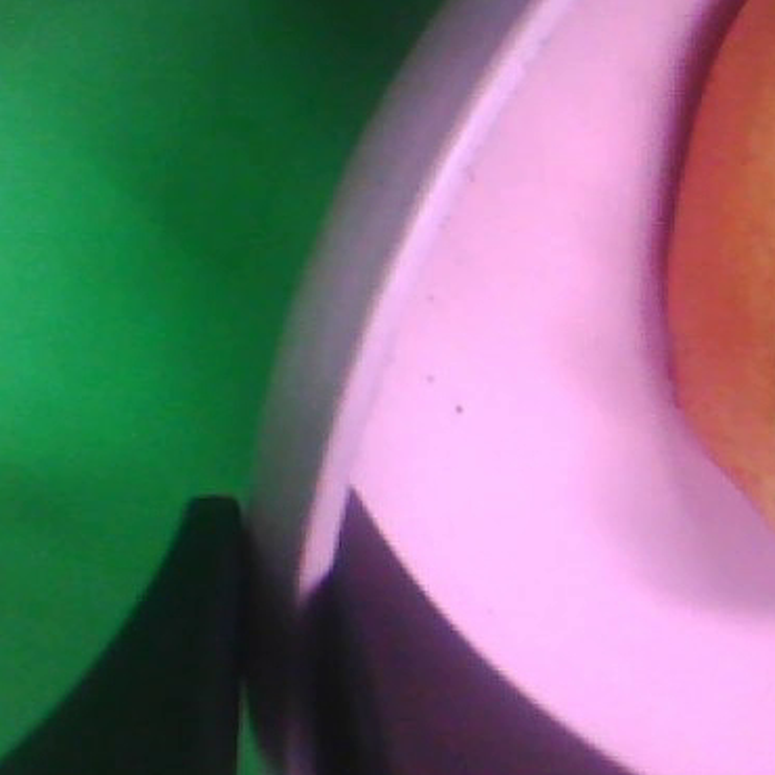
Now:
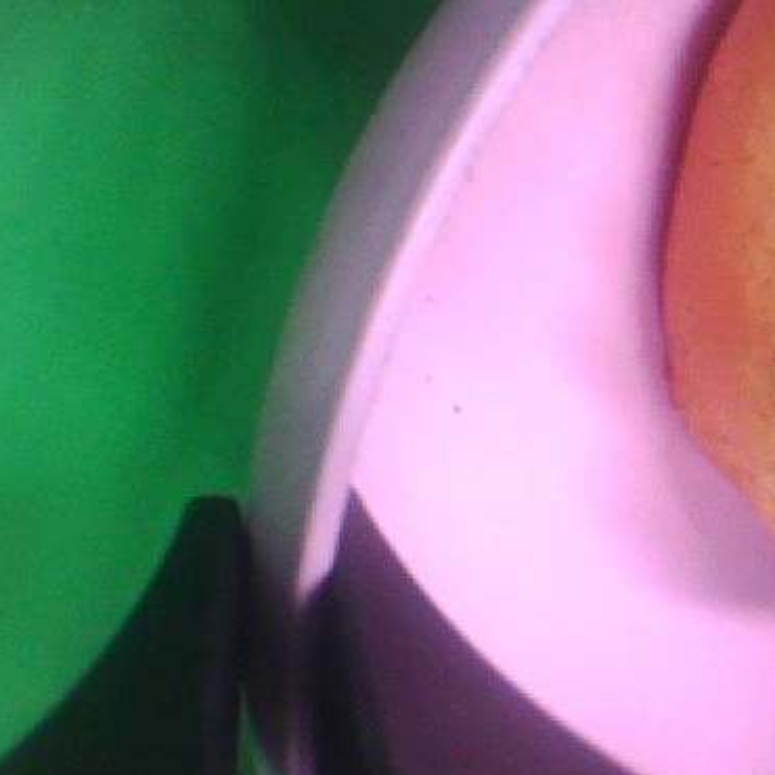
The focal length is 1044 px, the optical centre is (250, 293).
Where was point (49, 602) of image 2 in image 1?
hidden
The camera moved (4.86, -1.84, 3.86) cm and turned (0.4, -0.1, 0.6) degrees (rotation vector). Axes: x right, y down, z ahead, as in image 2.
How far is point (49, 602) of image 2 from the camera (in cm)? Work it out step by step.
Same point in image 1: hidden, so can't triangulate
Depth by eye ≈ 20.0 cm
